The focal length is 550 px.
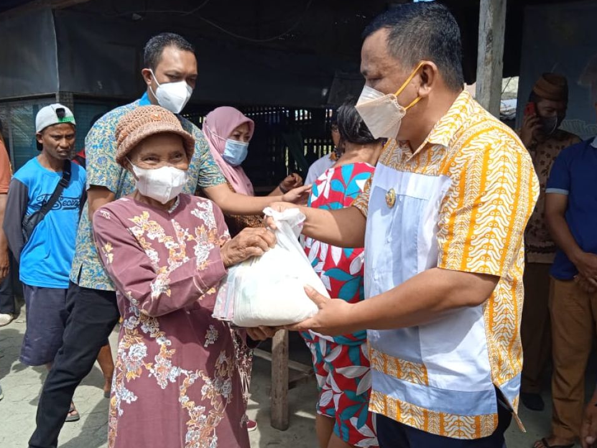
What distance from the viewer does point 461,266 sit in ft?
4.47

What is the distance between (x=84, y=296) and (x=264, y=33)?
4183 mm

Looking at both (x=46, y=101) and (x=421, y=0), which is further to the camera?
(x=46, y=101)

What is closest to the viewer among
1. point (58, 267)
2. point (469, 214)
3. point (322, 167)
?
point (469, 214)

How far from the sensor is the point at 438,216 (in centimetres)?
145

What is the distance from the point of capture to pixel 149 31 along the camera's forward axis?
17.7 ft

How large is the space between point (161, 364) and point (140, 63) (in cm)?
423

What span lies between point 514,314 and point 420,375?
308mm

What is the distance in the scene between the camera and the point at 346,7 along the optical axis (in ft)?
20.6

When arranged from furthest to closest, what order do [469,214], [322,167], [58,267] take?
[322,167]
[58,267]
[469,214]

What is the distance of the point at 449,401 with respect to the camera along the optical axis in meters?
1.50

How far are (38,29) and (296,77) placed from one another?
8.78 ft

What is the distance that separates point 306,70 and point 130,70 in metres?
1.98

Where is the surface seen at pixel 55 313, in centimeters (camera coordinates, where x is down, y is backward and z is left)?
(56, -338, 152)

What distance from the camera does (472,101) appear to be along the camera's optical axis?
1558 millimetres

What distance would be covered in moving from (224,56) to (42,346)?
3.62m

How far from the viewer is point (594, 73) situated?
4683 millimetres

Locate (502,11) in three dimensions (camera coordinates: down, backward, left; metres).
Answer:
(-0.94, -2.47, -0.90)

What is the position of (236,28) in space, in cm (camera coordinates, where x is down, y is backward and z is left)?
(-208, -584, 67)

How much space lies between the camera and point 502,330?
5.00ft

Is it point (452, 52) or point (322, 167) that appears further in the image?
point (322, 167)

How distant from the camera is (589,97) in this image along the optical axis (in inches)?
186
